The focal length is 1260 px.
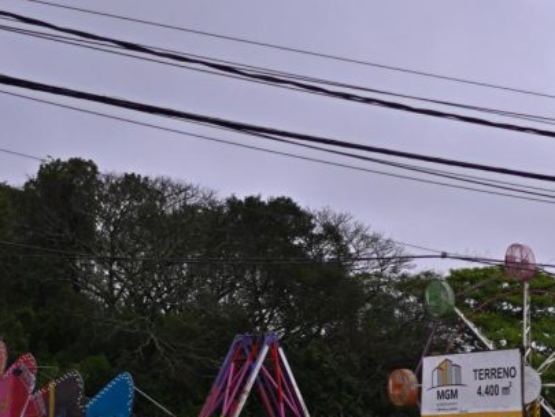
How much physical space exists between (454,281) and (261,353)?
63.7ft

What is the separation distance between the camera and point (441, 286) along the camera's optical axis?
47461mm

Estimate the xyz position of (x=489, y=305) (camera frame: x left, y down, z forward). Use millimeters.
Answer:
(-12788, 5841, 75352)

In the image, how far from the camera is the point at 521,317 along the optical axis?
76650mm

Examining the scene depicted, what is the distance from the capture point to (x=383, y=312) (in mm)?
75558

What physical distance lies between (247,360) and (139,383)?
8313 mm

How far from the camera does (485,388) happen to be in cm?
2586

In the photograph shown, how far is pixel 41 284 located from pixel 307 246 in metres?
14.9

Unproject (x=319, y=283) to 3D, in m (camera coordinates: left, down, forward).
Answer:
(-2.43, 4.26, 72.07)

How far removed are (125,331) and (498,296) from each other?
66.9 ft

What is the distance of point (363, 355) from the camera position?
72.5m

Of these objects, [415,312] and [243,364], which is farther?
[415,312]

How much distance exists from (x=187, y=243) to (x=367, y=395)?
14.2 metres

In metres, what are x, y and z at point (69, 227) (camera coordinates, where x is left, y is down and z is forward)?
(10.92, 1.03, 69.28)

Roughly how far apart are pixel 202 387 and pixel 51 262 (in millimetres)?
10375

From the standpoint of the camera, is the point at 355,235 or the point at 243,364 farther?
the point at 355,235

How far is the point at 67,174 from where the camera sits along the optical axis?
69.9 metres

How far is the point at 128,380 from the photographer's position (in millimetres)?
38486

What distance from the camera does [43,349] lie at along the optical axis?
223 ft

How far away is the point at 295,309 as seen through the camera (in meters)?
72.2
